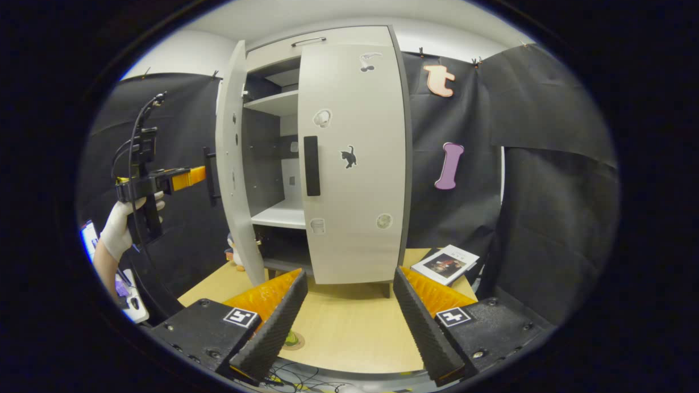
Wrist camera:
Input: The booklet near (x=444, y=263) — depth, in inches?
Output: 24.8 in
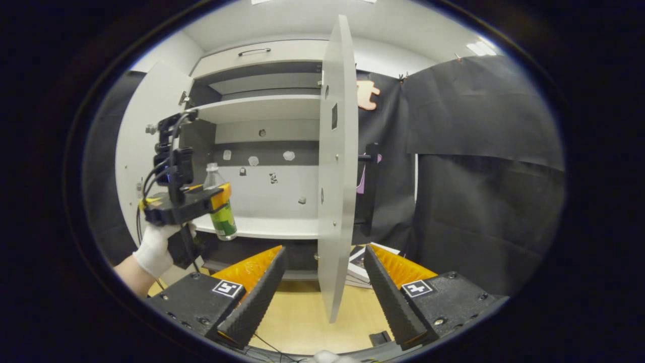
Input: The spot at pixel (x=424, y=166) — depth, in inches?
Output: 34.9 in
